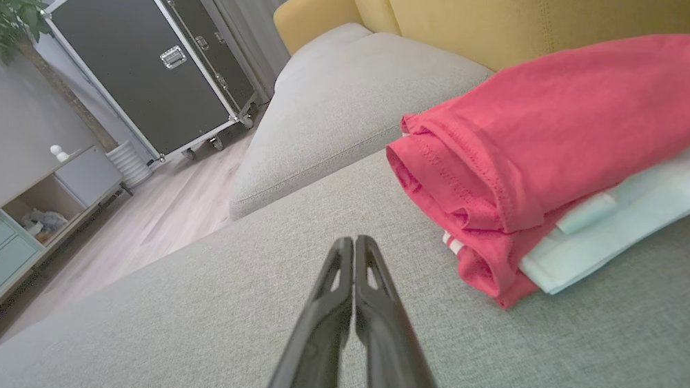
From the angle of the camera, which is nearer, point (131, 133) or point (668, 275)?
point (668, 275)

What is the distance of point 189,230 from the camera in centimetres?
157.8

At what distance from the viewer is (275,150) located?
2.192ft

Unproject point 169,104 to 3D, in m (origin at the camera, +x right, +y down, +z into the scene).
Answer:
(-1.248, -0.637, 2.482)

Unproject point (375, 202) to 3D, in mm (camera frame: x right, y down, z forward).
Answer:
(27, 7, 297)

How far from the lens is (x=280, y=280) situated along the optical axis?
26.1cm

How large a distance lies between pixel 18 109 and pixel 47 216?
0.965 m

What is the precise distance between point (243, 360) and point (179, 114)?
2.665m

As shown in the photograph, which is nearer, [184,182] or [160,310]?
[160,310]

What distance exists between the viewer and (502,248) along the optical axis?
15.2 cm

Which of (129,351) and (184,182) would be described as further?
(184,182)

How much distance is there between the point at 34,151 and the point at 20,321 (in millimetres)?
1487

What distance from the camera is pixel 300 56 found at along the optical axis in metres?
2.084

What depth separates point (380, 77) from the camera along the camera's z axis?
2.388 feet

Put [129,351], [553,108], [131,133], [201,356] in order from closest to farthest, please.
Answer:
[553,108] < [201,356] < [129,351] < [131,133]

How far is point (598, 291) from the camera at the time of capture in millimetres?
152

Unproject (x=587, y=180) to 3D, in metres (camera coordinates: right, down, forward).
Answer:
(0.109, -0.006, 0.149)

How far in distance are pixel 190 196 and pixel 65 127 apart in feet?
5.902

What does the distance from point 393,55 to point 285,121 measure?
1.055 feet

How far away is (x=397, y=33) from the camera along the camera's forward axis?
1517mm

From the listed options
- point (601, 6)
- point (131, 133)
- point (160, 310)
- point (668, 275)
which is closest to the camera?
point (668, 275)

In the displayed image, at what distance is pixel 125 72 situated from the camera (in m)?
2.364

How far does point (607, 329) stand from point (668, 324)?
0.023 metres
